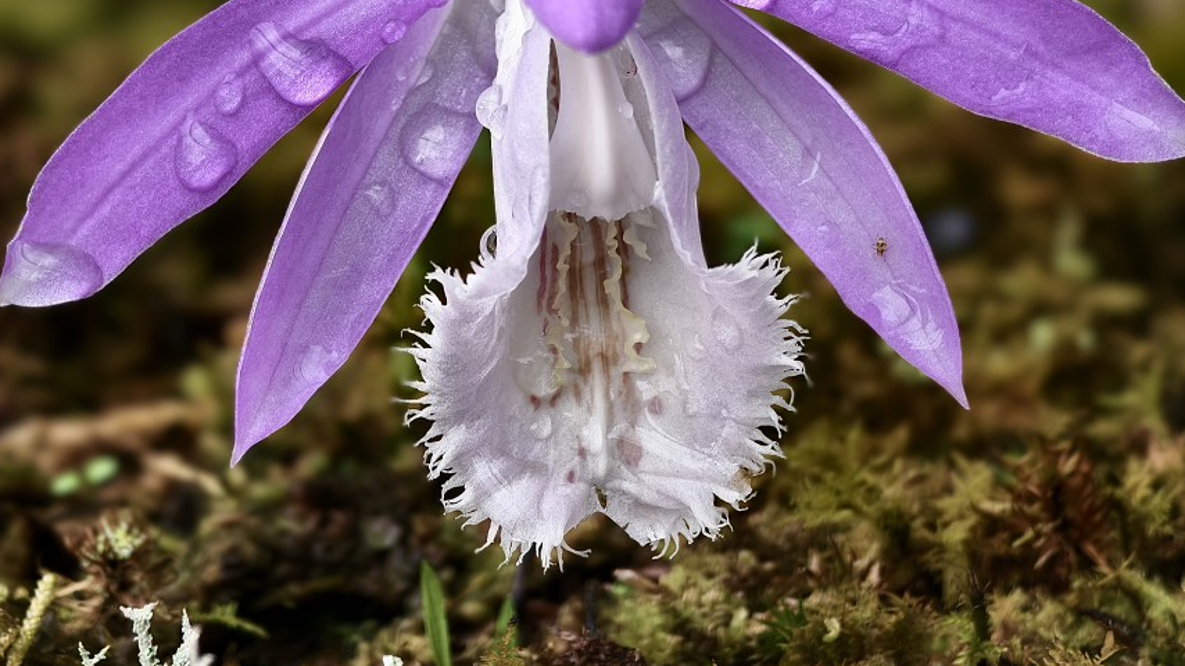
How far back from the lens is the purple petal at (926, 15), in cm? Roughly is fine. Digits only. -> 12
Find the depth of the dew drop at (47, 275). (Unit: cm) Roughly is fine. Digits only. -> 11
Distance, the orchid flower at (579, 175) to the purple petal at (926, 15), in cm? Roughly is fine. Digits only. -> 2
